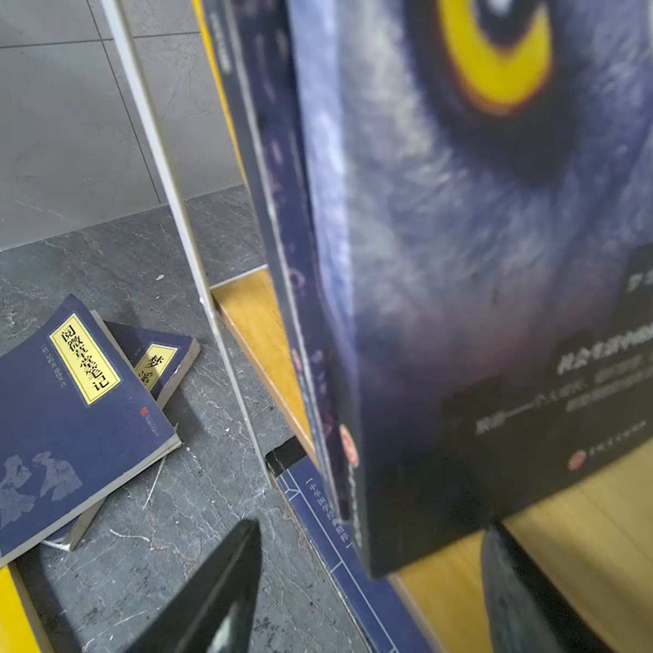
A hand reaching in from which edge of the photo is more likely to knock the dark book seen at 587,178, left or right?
right
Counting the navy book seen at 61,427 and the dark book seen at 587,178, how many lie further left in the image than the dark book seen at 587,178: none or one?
one
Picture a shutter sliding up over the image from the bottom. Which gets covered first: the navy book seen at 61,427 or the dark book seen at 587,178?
the navy book
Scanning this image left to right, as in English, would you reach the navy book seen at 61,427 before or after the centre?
before
